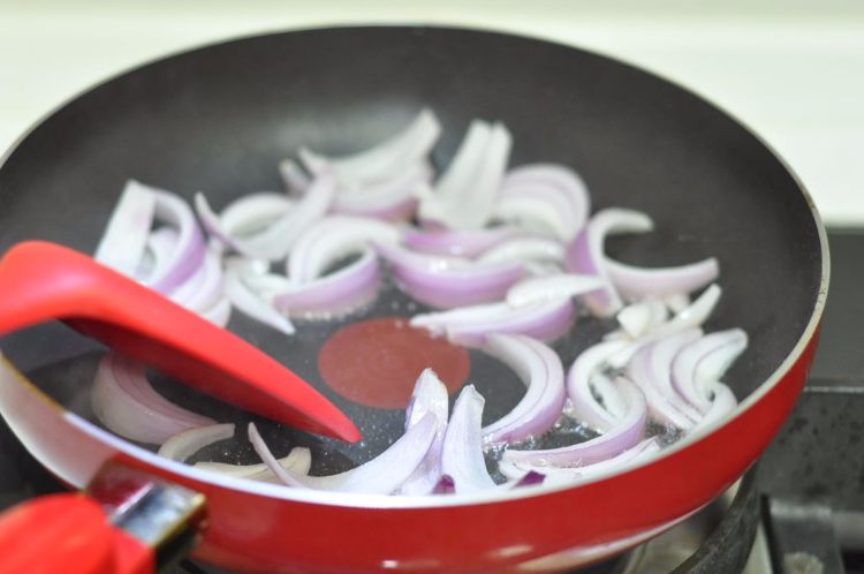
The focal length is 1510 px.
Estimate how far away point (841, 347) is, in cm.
54.2
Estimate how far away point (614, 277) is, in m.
0.583
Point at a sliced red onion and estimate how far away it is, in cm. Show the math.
Location: (369, 471)
Endpoints: (277, 474), (424, 455)
Span in the image = sqrt((424 - 277)^2 + (474 - 455)^2) = 148 px
True span ≈ 4.7 cm
Depth = focal length * true span / span in the image = 1510 * 4.7 / 148 = 48.0 cm
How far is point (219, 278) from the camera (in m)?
0.579
